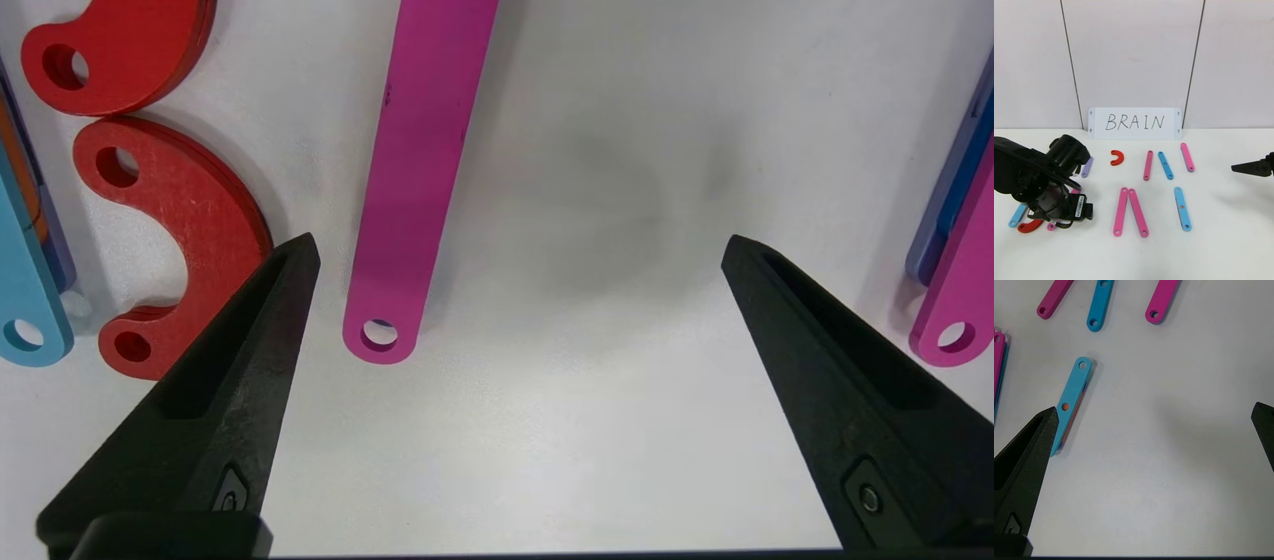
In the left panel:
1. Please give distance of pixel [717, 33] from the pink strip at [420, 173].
7.6cm
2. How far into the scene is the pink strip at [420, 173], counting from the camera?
12.1cm
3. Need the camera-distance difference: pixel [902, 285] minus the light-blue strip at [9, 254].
2.1cm
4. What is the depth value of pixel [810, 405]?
9.1cm
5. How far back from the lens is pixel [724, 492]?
17.5cm
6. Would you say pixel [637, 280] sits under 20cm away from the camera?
yes
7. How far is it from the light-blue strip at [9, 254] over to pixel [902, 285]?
23.4cm
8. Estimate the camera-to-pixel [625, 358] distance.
15.3cm
